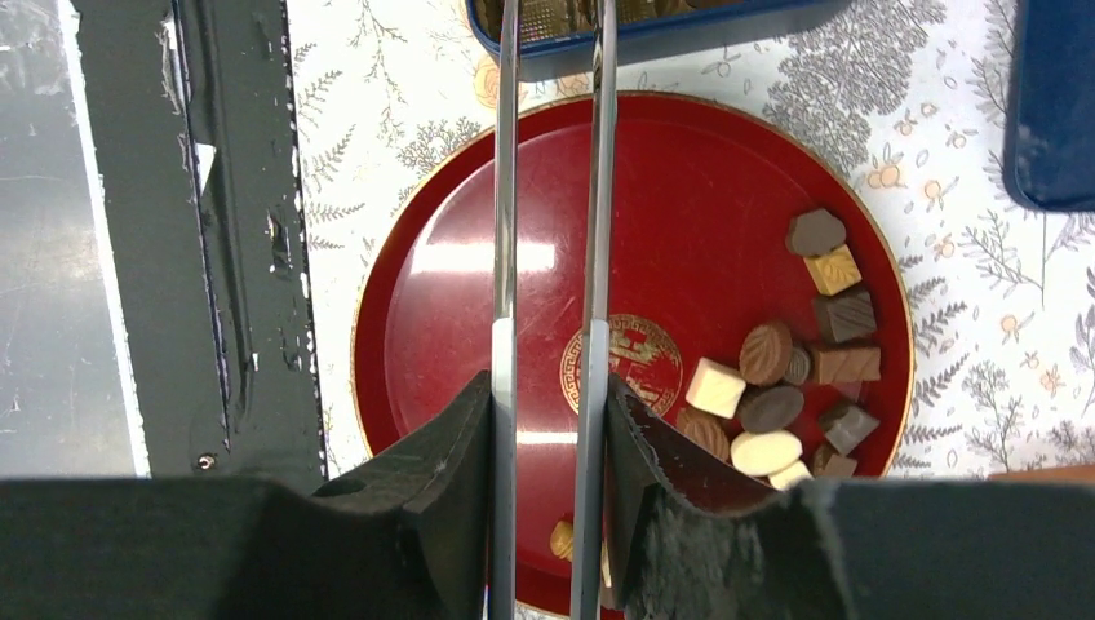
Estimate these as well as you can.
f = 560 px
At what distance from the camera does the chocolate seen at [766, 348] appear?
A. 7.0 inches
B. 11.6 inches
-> B.
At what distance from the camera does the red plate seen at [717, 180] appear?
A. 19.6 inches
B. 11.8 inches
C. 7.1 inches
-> B.
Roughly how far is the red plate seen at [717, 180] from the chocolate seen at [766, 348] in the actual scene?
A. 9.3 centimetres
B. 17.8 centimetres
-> A.
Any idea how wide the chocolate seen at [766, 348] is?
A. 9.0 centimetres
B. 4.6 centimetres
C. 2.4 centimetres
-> C.
